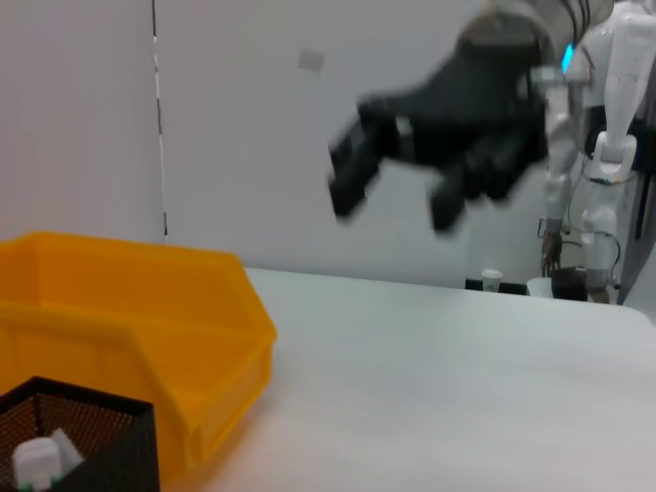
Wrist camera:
Estimate the camera's range to the trash can at pixel x=133, y=306. A rough figure will do.
I'd estimate 19 inches.

Which has the larger distance to the camera, the spot at x=630, y=288 or the spot at x=121, y=214?
The spot at x=630, y=288 lies farther out.

Please tell me the depth of the spot at x=81, y=305 as seen from the camera. A rough figure will do.
Close to 20 inches.

Tell me the distance from the camera to the spot at x=613, y=70. A rough figure will do.
Roughly 66 inches from the viewpoint.

From where this photo was taken, how far away is the spot at x=498, y=242? A rough figure will do.
It's 107 inches away.

Find the distance between the spot at x=421, y=429 and the camera. A rough figure will do.
Around 18 inches.

In this picture, how far from the camera is the spot at x=437, y=411? A rough figure will do.
The camera is 19 inches from the spot at x=437, y=411.

Roughly how far is the spot at x=613, y=70 from the spot at x=421, y=429 in the actual scene? A rough figure will do.
Best guess: 60 inches.

